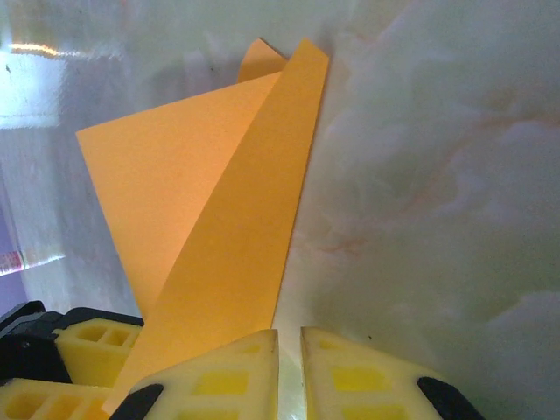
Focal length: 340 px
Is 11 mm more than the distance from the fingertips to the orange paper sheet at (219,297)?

Nope.

